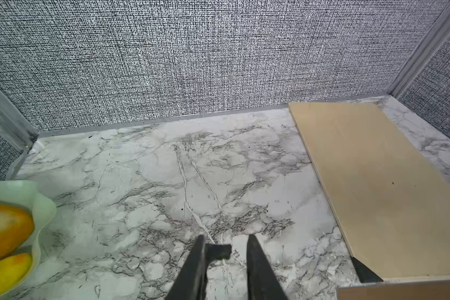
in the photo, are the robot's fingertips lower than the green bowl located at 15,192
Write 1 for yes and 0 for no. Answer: 1
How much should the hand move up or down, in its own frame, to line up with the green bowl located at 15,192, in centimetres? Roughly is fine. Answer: 12 cm down
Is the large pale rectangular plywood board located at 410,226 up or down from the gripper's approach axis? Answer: down
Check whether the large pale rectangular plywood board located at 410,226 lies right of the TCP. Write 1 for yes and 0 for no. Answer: 1
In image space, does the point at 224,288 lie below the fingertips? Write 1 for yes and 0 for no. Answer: 1
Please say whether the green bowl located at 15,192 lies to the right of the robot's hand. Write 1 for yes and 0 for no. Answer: 0
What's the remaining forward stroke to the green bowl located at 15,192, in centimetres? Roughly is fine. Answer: 17 cm
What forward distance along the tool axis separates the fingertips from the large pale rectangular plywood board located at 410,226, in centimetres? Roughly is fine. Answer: 18 cm
